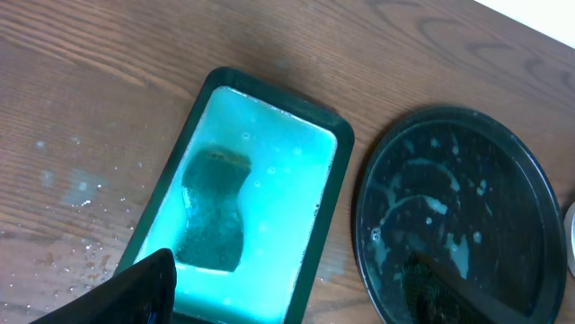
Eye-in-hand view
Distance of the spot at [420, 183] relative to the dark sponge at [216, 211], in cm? 28.3 cm
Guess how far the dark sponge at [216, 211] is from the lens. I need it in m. 0.305 m
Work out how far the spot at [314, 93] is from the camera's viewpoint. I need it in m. 0.398 m
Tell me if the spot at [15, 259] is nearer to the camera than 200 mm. no
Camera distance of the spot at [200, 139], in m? 0.335 m
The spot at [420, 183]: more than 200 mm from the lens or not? yes
